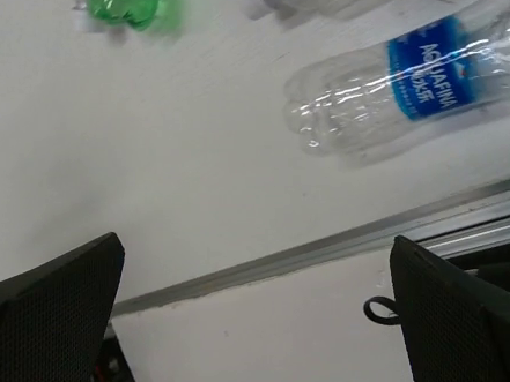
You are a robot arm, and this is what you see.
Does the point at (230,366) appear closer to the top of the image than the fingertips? no
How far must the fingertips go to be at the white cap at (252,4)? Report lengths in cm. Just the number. 24.6
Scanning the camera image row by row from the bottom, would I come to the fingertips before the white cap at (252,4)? yes
